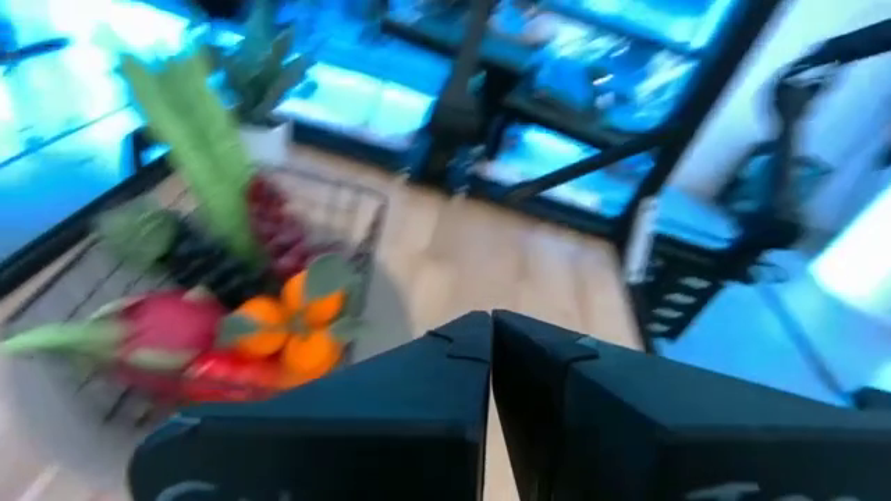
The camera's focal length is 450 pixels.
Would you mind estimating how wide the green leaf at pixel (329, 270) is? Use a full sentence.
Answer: The width of the green leaf at pixel (329, 270) is 3.8 centimeters.
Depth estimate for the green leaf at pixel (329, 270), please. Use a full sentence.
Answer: Measured from the camera, the green leaf at pixel (329, 270) is 35.7 centimeters away.
